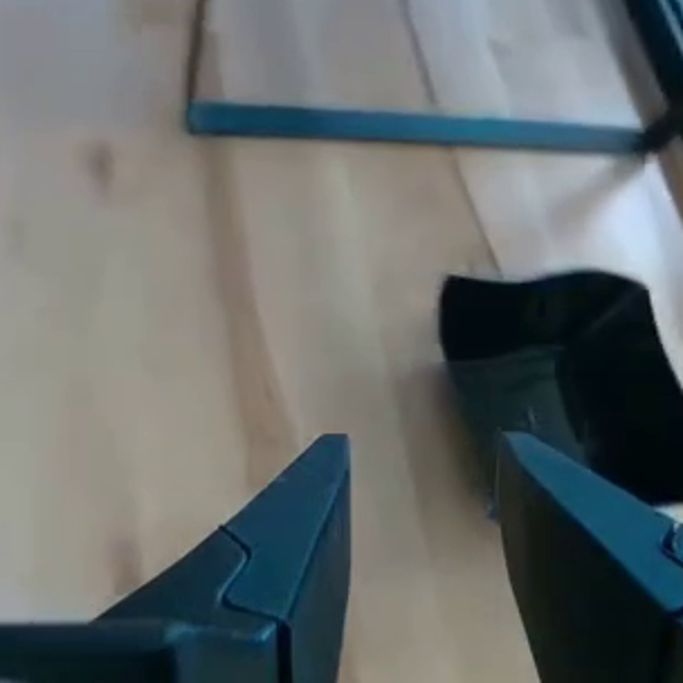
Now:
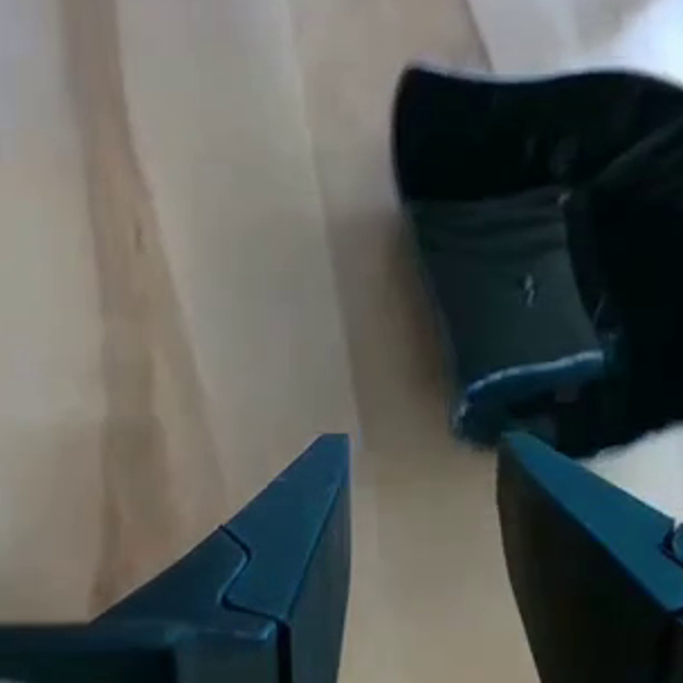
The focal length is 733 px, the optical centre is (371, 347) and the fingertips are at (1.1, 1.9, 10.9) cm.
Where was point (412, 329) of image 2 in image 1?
[454, 452]
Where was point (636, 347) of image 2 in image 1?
[610, 453]
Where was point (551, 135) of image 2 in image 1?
[542, 311]
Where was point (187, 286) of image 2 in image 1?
[301, 424]
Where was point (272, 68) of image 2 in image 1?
[350, 273]
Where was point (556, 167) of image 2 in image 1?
[547, 332]
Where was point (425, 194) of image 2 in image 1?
[460, 355]
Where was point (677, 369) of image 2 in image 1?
[638, 469]
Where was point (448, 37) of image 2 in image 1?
[466, 247]
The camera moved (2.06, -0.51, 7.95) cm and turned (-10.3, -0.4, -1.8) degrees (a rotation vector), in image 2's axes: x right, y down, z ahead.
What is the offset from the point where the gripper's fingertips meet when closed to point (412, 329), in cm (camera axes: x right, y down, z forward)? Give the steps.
In image 1: (454, 452)
Lens distortion: small
Corrected for the turn = (454, 452) rotated by (10.3, 0.4, 1.8) degrees = (457, 322)
Shift in x = 457 - 412 = 45 px
Pixels from centre = 457 - 371 = 86 px
Depth = (focal length * move right - pixels from centre * move ahead) / shift = (733 * 2.06 - 86 * 7.95) / 45 = (1509.98 - 683.7) / 45 = 826.28 / 45 = 18.4 cm
Right of the camera = (x - centre x) * depth / focal length = (412 - 371) * 18.4 / 733 = 1.0 cm
Down from the camera = (y - centre y) * depth / focal length = (329 - 347) * 18.4 / 733 = -0.5 cm
Offset = (right, down, depth) - fingertips = (1.0, -0.5, 18.4) - (1.1, 1.9, 10.9) = (-0.1, -2.4, 7.5) cm
Would the fingertips close on that exact spot? no
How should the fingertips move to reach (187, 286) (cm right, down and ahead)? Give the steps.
In image 1: (301, 424)
Lens distortion: small
Corrected for the turn = (301, 424) rotated by (10.3, 0.4, 1.8) degrees = (306, 290)
Shift in x = 306 - 187 = 119 px
Pixels from centre = 306 - 371 = -65 px
Depth = (focal length * move right - pixels from centre * move ahead) / shift = (733 * 2.06 - (-65) * 7.95) / 119 = (1509.98 - (-516.75)) / 119 = 2026.73 / 119 = 17.0 cm
Right of the camera = (x - centre x) * depth / focal length = (187 - 371) * 17.0 / 733 = -4.3 cm
Down from the camera = (y - centre y) * depth / focal length = (286 - 347) * 17.0 / 733 = -1.4 cm
Offset = (right, down, depth) - fingertips = (-4.3, -1.4, 17.0) - (1.1, 1.9, 10.9) = (-5.4, -3.3, 6.1) cm
Would the fingertips close on that exact spot? no
